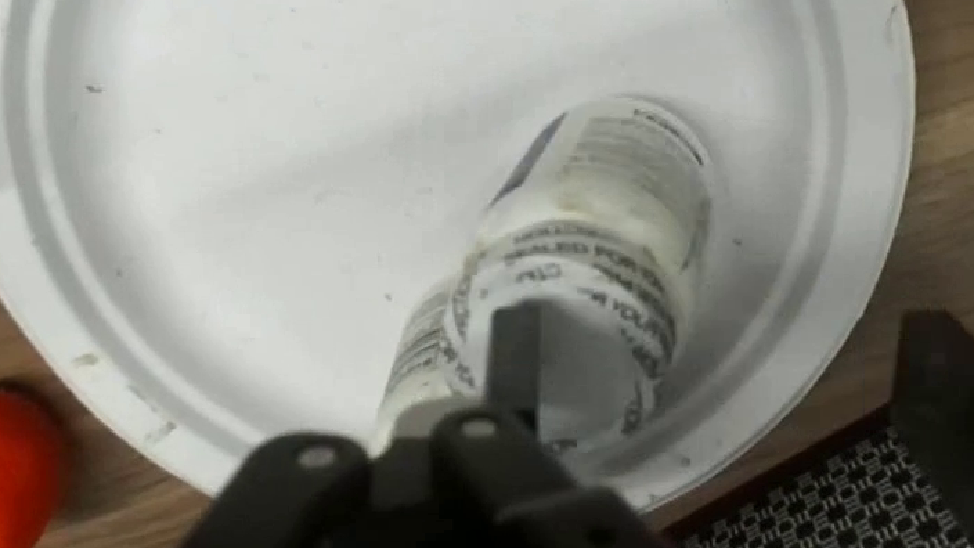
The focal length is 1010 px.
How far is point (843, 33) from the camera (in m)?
0.217
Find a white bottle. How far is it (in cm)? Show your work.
Location: (596, 222)
Endpoints: (479, 233), (693, 307)
Size in the image = √((693 - 479)² + (307 - 233)²) = 226 px
Actual size ≈ 3.9 cm
Distance from the camera = focal length × actual size / size in the image = 1010 × 3.9 / 226 = 17.4 cm
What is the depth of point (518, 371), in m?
0.140
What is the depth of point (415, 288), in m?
0.261
